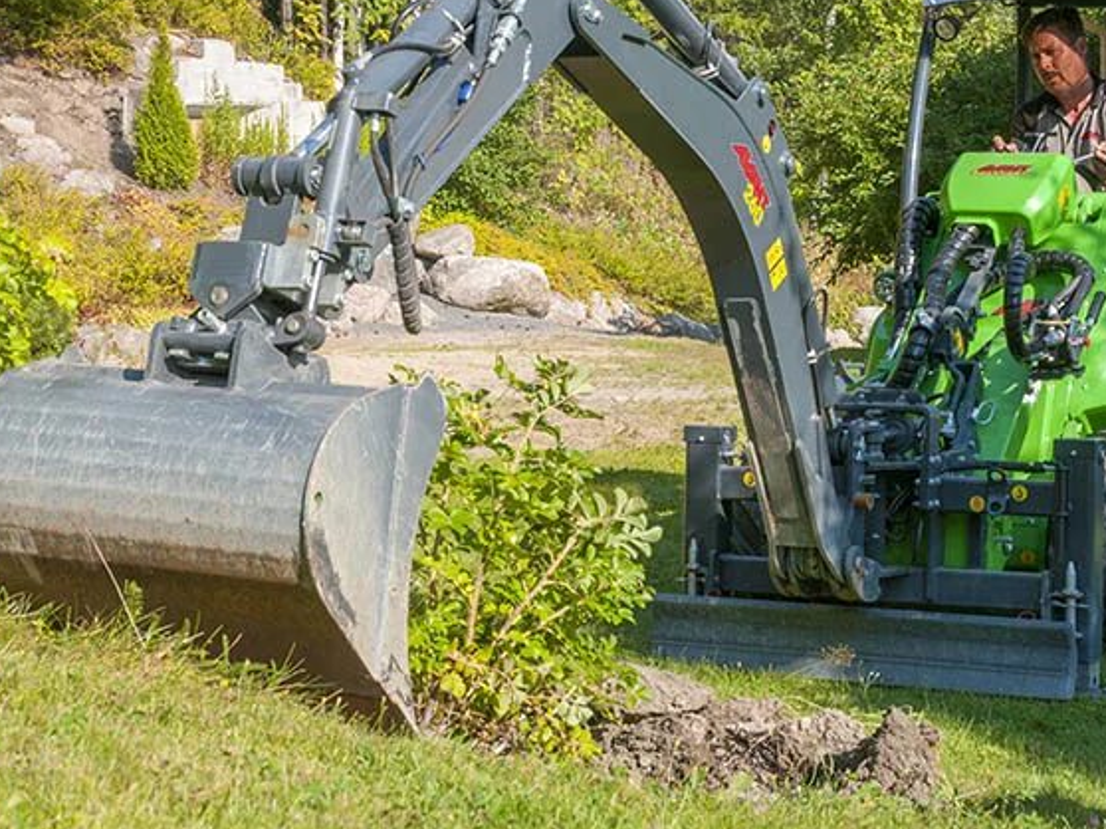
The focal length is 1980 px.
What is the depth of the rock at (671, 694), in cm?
648.4
